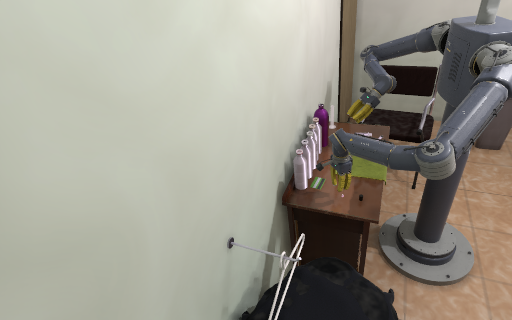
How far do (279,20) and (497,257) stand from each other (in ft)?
6.313

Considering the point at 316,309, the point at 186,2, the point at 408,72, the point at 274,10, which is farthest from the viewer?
the point at 408,72

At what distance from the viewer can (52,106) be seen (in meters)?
0.389

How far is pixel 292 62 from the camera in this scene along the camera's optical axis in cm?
127.7

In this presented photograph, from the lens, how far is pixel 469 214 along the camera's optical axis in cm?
206.6

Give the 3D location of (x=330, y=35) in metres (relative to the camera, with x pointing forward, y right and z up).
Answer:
(1.921, 0.496, 0.829)

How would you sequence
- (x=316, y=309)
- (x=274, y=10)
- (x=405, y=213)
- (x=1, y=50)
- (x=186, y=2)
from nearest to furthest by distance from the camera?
(x=1, y=50), (x=186, y=2), (x=316, y=309), (x=274, y=10), (x=405, y=213)

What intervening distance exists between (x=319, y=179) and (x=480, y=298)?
3.770ft

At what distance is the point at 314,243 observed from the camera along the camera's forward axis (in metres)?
1.616

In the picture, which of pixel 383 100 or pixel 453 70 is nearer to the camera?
pixel 453 70

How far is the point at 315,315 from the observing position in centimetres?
91.2

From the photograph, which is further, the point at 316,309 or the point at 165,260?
the point at 316,309

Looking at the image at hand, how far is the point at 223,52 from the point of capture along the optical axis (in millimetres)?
757

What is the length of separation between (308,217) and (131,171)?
1054 millimetres

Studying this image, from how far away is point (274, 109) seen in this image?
45.19 inches

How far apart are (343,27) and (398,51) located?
0.855 metres

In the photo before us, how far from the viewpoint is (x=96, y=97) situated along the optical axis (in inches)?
17.54

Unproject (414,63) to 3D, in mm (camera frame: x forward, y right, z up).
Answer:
(2901, 1594, 970)

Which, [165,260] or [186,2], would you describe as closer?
[186,2]

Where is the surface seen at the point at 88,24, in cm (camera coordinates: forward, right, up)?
(42.0, -24.4, 19.7)

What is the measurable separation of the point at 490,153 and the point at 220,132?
2.819m

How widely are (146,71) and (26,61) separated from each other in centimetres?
19.7

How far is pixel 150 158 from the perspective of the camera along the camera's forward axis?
1.856ft
